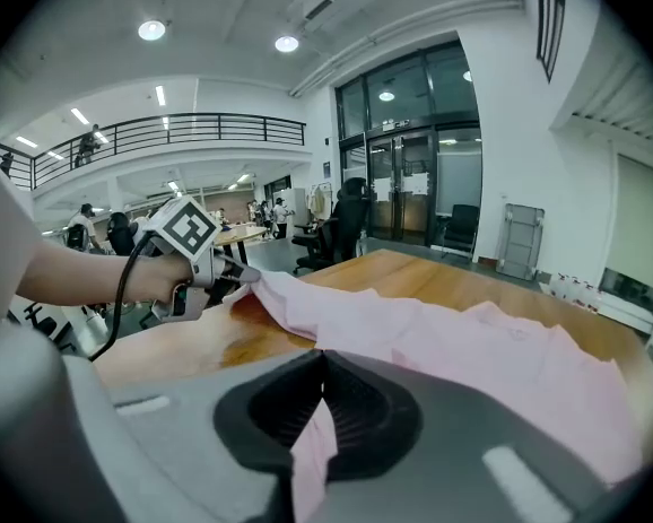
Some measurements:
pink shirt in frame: True
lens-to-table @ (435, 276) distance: 455 millimeters
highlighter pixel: Not found
